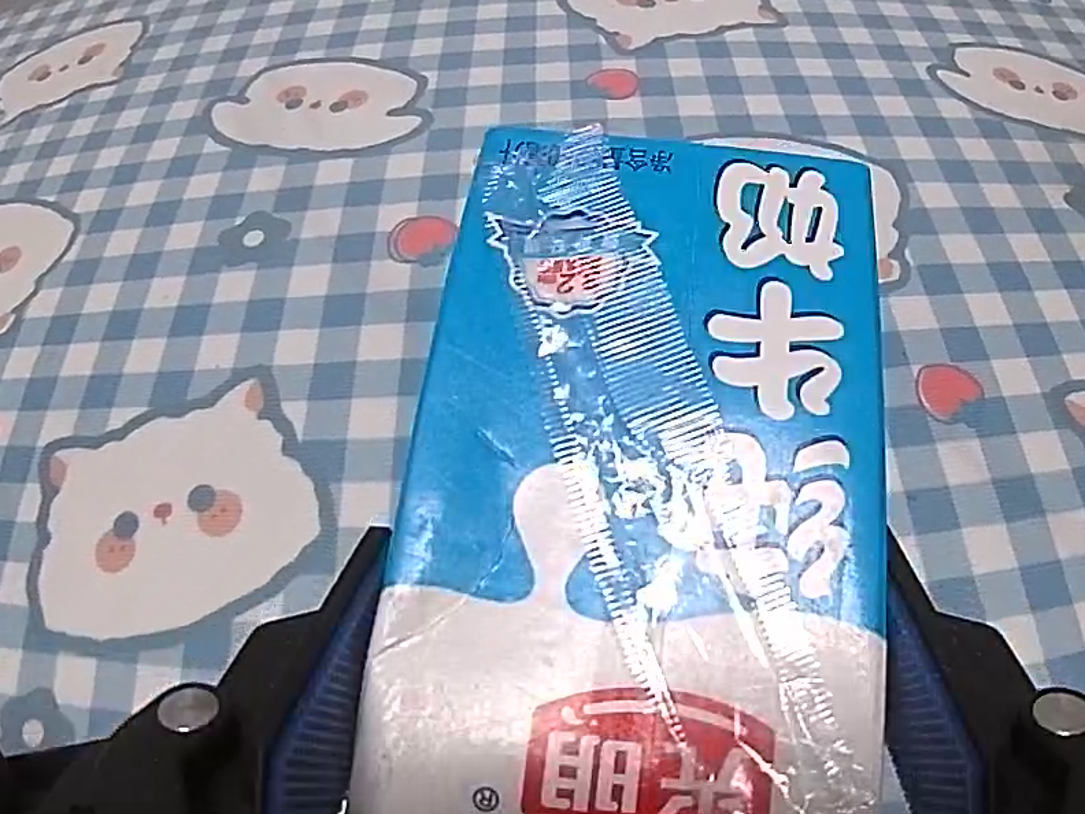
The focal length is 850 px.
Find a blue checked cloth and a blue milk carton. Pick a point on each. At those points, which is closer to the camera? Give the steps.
Blue checked cloth: pixel (1036, 230), depth ≈ 31.1 cm
Blue milk carton: pixel (632, 614), depth ≈ 9.9 cm
Depths: 9.9 < 31.1
Closer: blue milk carton
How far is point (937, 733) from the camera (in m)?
0.078
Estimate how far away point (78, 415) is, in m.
0.247
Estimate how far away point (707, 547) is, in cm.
10.3
